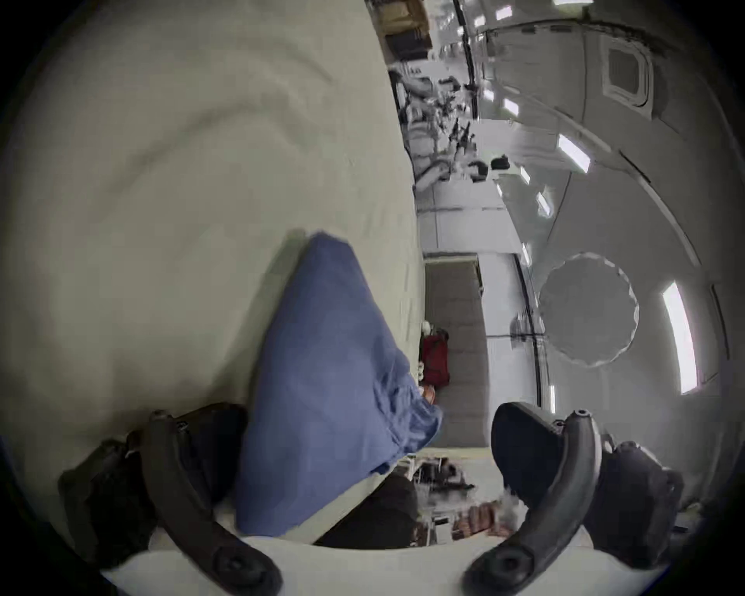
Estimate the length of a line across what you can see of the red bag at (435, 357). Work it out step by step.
True span ≈ 25.7 cm
Edge pixels: (435, 334), (435, 388)
Apparent span = 388 - 334 = 54 px
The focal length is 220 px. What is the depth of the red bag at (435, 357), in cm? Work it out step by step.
Distance from the camera = focal length * true span / apparent span = 220 * 25.7 / 54 = 104.7 cm
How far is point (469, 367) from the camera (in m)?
1.011
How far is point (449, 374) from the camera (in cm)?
101.0
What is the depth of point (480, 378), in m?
0.974
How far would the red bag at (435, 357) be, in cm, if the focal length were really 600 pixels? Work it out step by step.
Distance from the camera = focal length * true span / apparent span = 600 * 25.7 / 54 = 285.6 cm
